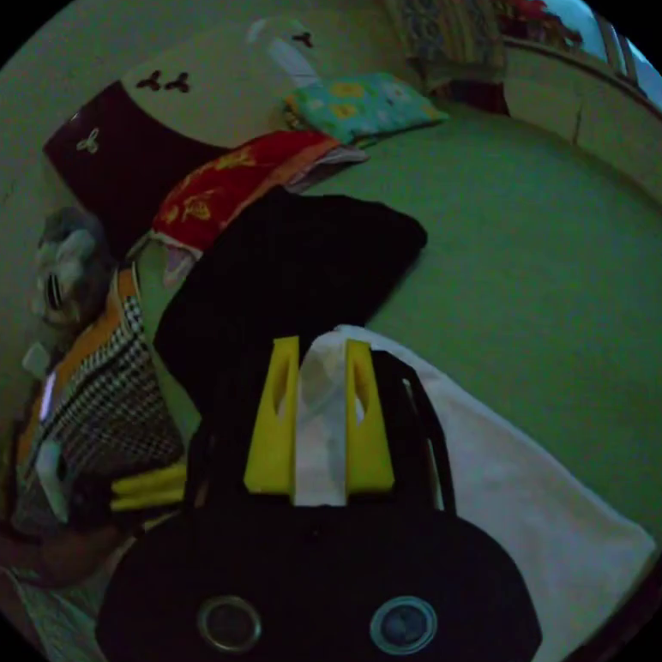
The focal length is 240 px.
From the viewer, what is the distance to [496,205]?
0.472 meters

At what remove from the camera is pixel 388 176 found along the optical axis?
0.653 metres

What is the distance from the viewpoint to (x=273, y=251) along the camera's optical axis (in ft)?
1.383

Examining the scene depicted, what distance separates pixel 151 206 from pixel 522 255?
50.51 inches

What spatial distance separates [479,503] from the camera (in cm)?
20.8

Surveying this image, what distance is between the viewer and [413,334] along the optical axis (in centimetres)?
36.3

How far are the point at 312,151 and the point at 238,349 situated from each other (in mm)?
744

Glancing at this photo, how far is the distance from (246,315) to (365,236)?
0.246 metres

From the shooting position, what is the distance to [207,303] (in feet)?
1.364

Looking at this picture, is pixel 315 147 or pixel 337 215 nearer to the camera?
pixel 337 215

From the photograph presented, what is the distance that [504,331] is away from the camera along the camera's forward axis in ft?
1.060

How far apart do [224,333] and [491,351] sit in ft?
1.424

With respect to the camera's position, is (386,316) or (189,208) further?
(189,208)

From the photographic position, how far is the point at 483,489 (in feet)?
0.707

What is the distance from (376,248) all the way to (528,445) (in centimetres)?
37.4

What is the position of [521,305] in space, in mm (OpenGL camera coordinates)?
(323, 49, -334)

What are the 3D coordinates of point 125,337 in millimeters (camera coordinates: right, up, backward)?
(-665, -6, -610)

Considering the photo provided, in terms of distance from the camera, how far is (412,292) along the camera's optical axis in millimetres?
404

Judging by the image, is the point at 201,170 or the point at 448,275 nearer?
the point at 448,275

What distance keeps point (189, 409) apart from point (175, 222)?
1.971ft

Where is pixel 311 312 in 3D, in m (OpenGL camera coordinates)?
(-0.031, 0.030, -0.382)
